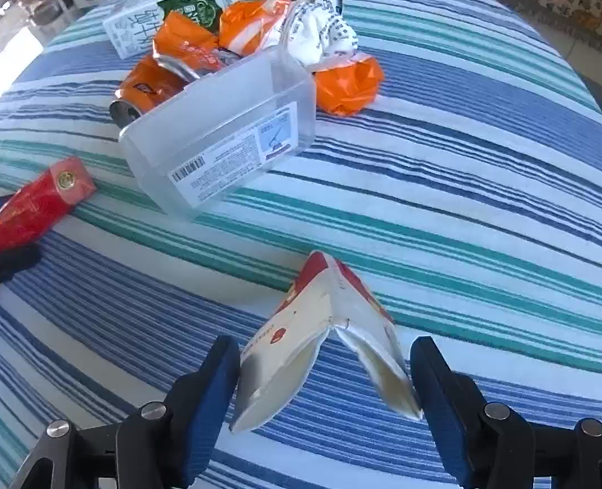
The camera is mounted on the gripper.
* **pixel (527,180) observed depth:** 6.3 inches.
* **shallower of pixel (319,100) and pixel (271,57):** Pixel (271,57).
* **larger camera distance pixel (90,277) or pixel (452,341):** Pixel (90,277).
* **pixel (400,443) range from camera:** 4.8 inches.
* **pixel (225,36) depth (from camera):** 6.4 inches.
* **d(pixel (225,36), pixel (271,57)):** 2.2 inches.
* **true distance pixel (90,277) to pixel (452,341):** 7.4 inches.
